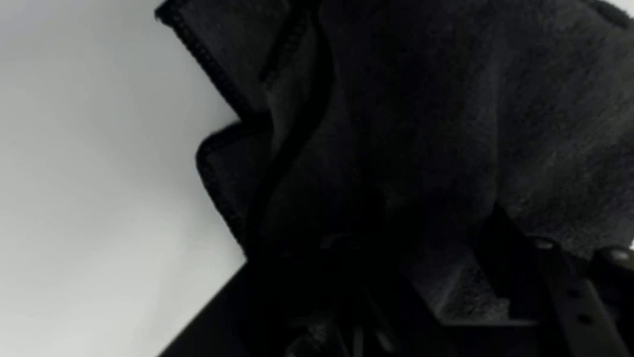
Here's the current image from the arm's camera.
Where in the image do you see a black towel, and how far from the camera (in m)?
(x=438, y=106), 0.135 m

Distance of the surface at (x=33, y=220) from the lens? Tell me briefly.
Estimated at 0.169 m.

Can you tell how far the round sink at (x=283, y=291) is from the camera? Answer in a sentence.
I can't find the round sink in this picture.

